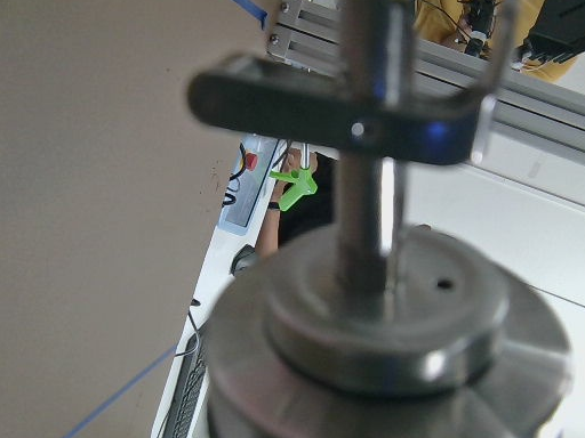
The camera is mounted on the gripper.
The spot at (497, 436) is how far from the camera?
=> 9.5 cm
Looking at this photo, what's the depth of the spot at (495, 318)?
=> 11.2 cm
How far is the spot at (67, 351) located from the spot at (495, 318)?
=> 37.2 cm
